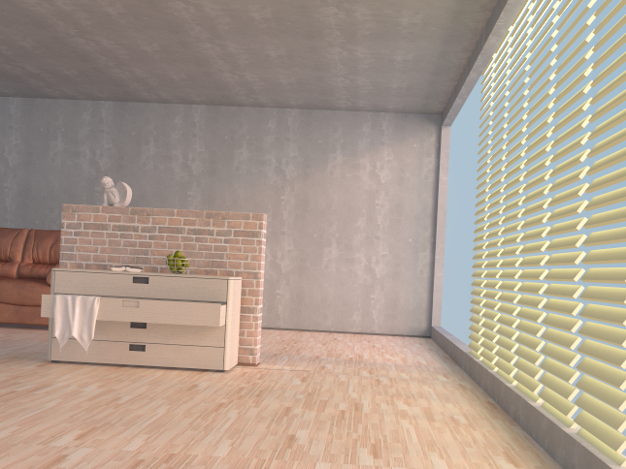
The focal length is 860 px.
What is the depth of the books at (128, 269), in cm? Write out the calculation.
Edge pixels: (110, 267), (143, 270)
Real size ≈ 22.0 cm
Size in pixels = √((143 − 110)² + (270 − 267)²) = 33 px
Depth = focal length × real size / size in pixels = 860 × 22.0 / 33 = 573.3 cm
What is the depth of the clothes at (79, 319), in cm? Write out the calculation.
Edge pixels: (84, 295), (84, 350)
Real size ≈ 34.0 cm
Size in pixels = 350 − 295 = 55 px
Depth = focal length × real size / size in pixels = 860 × 34.0 / 55 = 531.6 cm
